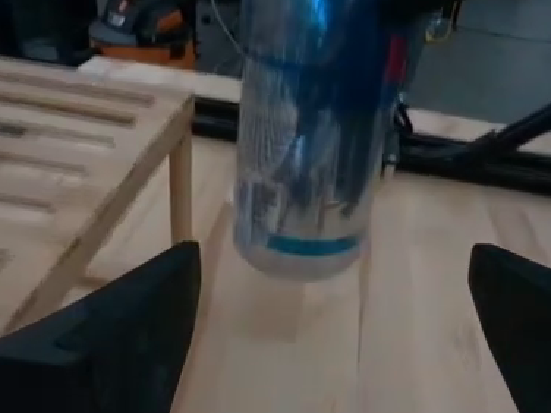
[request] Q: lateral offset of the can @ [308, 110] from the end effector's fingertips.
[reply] Left 0.9 cm.
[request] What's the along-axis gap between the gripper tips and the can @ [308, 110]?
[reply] 5.8 cm.
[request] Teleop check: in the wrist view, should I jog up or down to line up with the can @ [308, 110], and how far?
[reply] Up 2.6 cm.
